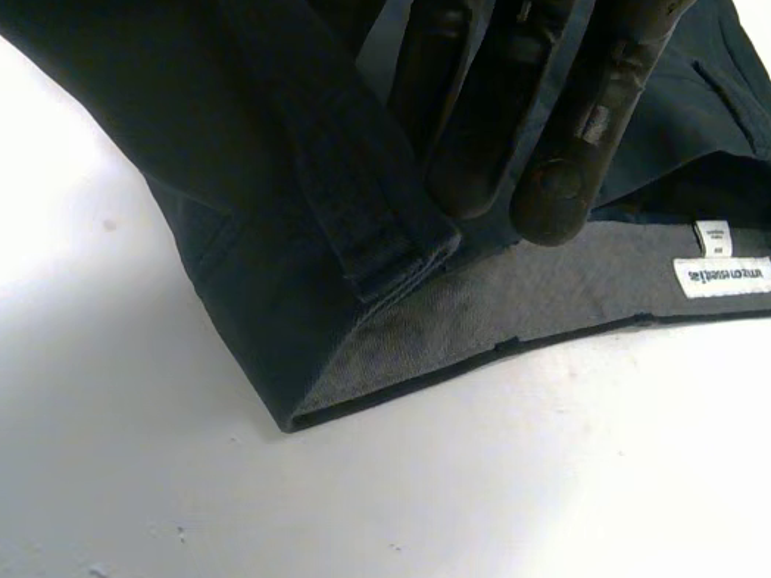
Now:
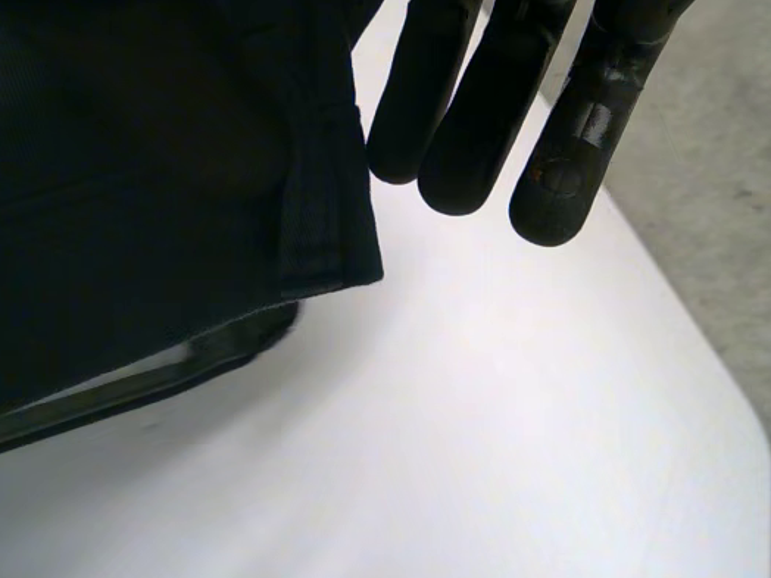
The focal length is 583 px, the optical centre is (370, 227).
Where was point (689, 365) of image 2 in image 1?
out of view
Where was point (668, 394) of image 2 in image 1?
out of view
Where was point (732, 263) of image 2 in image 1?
out of view
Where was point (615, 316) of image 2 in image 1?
out of view
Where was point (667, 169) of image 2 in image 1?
out of view
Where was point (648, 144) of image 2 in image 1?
out of view
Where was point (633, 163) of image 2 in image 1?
out of view
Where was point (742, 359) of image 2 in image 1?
out of view
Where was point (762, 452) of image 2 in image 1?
out of view
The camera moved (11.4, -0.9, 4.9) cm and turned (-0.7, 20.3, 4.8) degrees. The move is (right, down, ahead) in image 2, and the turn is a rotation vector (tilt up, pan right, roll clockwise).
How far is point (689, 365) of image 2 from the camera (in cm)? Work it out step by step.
In image 1: out of view, so can't triangulate
Depth by eye: about 55.6 cm
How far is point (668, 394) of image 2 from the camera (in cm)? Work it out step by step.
In image 1: out of view, so can't triangulate
Depth by eye: about 50.7 cm
